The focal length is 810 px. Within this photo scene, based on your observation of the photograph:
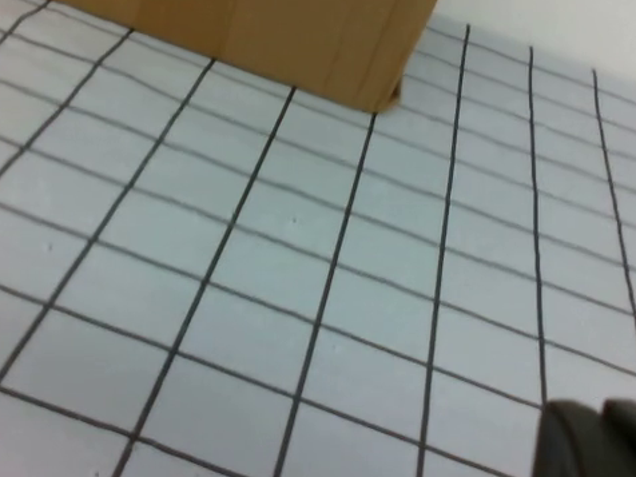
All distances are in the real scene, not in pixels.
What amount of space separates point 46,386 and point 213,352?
59 mm

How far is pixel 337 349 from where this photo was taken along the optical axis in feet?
1.01

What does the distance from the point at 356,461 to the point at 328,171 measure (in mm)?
161

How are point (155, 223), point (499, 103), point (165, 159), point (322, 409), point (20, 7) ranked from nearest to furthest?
point (322, 409) → point (155, 223) → point (165, 159) → point (20, 7) → point (499, 103)

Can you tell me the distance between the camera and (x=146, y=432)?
254mm

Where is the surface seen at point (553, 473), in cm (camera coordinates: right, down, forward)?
(3.1, 3.1, 10.9)

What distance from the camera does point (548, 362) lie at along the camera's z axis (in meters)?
0.34

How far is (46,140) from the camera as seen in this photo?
343 mm

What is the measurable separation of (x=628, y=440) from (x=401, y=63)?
33.4cm

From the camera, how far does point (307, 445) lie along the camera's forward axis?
0.27m

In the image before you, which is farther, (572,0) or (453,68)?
(572,0)

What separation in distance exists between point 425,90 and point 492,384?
0.718 feet

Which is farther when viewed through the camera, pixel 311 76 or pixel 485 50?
pixel 485 50

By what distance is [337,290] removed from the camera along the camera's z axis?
33.1 cm

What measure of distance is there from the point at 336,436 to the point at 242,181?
0.14 m

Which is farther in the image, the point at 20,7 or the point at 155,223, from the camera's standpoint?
the point at 20,7

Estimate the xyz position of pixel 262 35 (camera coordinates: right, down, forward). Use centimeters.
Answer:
(-2.9, -10.5, 41.9)

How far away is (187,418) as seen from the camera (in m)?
0.26

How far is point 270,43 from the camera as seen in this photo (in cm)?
42.2

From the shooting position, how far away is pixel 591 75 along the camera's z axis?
0.57 metres

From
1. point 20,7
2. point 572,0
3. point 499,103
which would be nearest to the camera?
point 20,7

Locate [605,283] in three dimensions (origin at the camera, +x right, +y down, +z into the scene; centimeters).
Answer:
(13.5, 2.1, 39.2)

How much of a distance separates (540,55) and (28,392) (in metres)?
0.44
